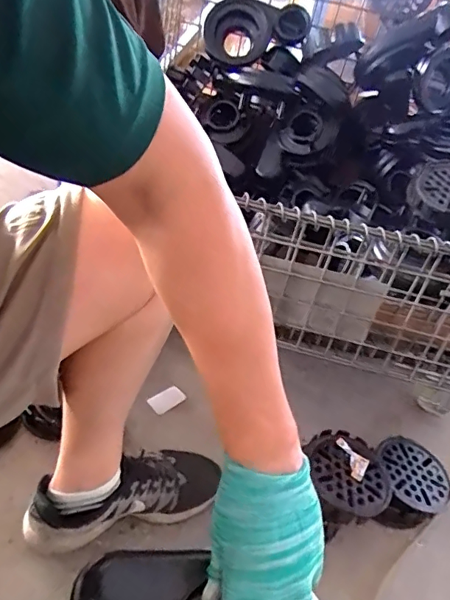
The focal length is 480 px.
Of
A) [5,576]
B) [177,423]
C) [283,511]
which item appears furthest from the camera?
[177,423]

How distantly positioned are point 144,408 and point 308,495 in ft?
1.700

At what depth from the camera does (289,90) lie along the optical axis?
3.249 feet

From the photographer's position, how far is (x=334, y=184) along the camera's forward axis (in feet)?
3.426

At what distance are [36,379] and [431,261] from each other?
0.559 m

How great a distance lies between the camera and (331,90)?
104.7 centimetres

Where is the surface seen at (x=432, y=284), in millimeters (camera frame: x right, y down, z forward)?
(309, -23, 712)

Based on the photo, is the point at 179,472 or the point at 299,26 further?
the point at 299,26

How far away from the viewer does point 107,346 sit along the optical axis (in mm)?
533

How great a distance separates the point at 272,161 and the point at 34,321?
78.5 cm

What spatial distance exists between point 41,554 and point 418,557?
0.562 metres

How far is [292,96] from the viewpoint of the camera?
98.8 cm

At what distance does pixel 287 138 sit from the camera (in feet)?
3.343

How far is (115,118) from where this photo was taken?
0.281 m

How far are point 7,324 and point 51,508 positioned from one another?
31.2 centimetres

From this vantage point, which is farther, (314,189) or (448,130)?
(314,189)

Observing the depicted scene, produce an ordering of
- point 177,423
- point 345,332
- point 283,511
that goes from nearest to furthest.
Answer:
point 283,511, point 345,332, point 177,423

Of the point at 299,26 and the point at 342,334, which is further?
the point at 299,26

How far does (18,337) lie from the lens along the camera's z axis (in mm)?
443

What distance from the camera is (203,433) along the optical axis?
863mm

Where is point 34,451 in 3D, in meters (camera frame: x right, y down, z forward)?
(-0.312, 0.248, 0.783)

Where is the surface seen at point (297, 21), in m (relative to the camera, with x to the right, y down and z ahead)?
(0.153, -0.583, 1.002)

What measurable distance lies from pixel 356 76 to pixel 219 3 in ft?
1.102
